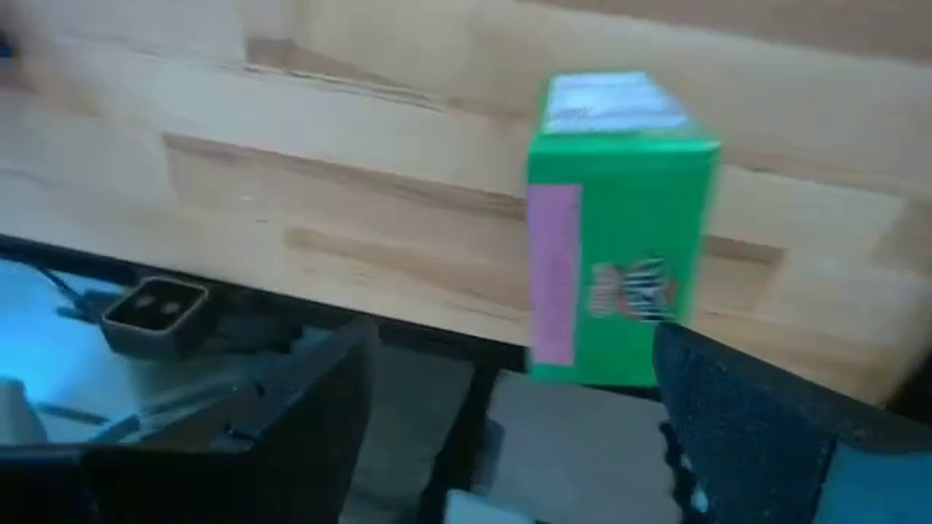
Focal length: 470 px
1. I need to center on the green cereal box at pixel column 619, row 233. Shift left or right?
For the green cereal box at pixel column 619, row 233, it's right.
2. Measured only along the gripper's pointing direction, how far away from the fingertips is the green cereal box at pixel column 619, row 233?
Roughly 0.010 m ahead of the tips.
